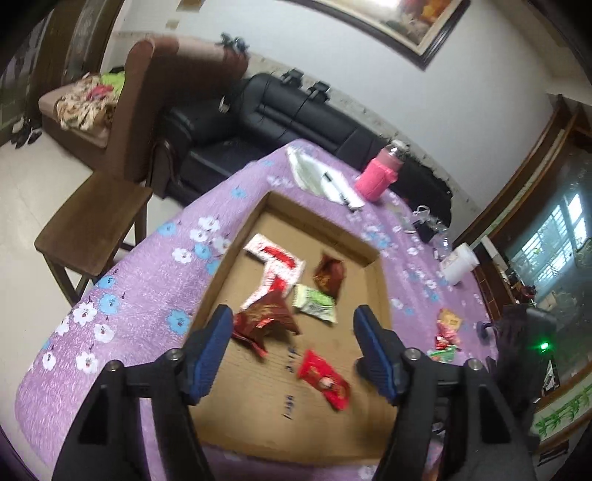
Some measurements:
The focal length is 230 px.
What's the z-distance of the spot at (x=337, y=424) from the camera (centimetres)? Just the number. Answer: 17.1
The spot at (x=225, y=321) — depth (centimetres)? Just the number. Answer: 10.7
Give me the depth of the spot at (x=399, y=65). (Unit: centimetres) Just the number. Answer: 112.0
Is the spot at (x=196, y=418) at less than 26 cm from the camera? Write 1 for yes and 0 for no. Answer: 1
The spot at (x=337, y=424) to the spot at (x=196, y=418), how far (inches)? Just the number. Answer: 5.2
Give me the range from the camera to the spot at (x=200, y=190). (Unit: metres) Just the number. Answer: 1.119
